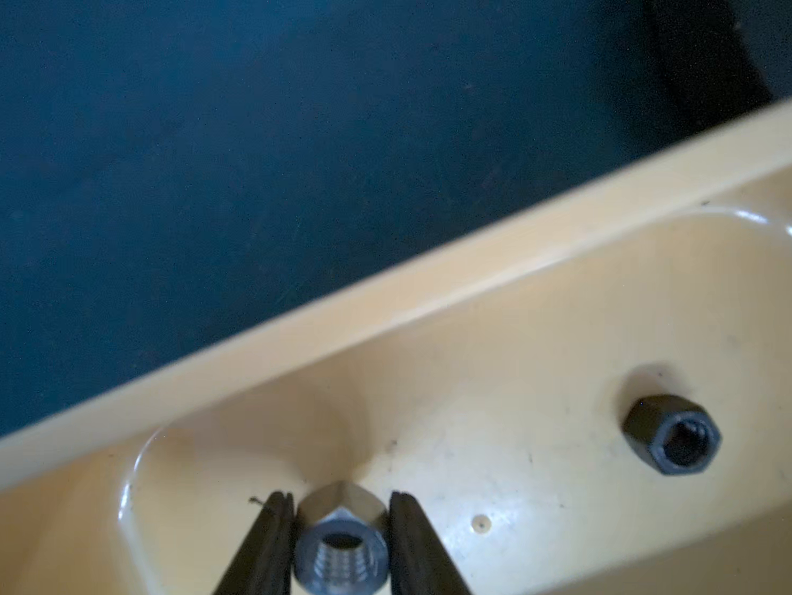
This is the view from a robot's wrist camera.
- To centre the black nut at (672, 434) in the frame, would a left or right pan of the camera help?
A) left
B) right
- B
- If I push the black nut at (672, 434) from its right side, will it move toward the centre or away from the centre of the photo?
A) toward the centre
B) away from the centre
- A
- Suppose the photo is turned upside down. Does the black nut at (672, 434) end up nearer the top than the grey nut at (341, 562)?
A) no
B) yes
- A
